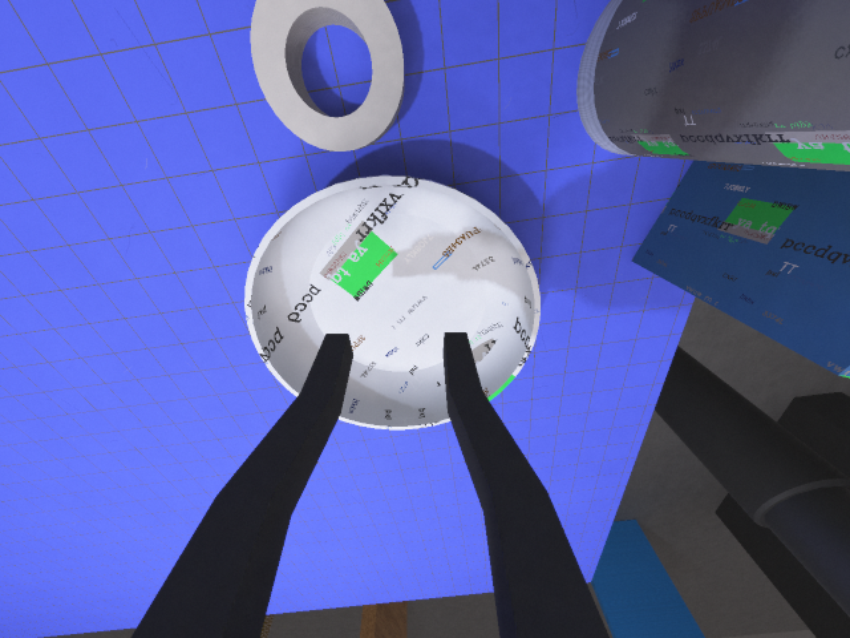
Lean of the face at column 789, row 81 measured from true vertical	0 deg
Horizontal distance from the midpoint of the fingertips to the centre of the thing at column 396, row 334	1.1 centimeters
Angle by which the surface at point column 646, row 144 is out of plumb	0 deg
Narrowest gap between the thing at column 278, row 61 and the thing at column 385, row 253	1.3 centimeters
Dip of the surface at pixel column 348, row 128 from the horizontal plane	0 deg
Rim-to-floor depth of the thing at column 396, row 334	3.2 centimeters
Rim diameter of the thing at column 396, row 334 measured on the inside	13.8 centimeters
